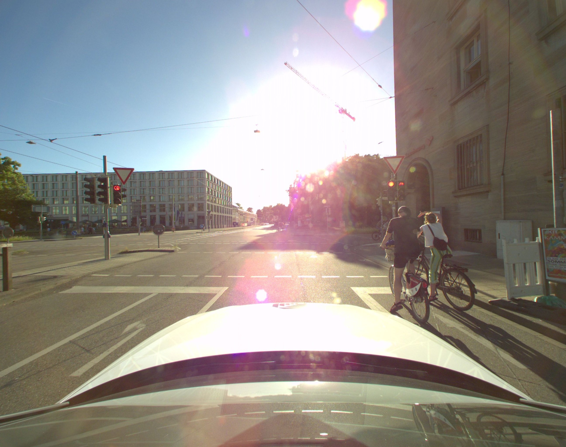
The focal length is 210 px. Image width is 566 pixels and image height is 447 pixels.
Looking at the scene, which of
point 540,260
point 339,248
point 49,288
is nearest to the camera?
point 540,260

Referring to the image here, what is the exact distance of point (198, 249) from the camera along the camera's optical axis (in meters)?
12.7

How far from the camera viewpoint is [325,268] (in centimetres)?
728

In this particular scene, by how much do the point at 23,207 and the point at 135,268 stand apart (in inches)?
1991

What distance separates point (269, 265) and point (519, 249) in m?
6.39

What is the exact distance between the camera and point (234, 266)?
25.2 feet

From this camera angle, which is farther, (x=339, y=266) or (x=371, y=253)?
(x=371, y=253)

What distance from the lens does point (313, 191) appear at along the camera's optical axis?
44319 mm

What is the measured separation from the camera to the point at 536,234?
144 inches

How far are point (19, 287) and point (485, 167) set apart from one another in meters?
14.6

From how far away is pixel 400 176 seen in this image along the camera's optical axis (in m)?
14.1

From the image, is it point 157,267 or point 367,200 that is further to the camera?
point 367,200

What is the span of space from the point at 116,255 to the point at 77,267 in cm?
312

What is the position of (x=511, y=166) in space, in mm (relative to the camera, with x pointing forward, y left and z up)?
(7069, -7499, 1850)

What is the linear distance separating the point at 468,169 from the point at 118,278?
43.4 feet

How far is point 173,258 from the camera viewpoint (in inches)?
370

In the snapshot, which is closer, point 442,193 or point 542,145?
point 542,145

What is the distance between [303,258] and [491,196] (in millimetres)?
7459

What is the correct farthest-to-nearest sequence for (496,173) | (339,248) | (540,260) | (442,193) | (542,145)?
(339,248) → (442,193) → (496,173) → (542,145) → (540,260)

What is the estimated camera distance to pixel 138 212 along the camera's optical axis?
4320 cm

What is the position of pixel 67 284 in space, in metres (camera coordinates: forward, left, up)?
(5.46, 5.66, -1.60)

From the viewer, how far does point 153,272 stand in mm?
6863

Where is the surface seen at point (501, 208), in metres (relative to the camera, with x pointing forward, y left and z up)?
(7.37, -7.46, 0.48)
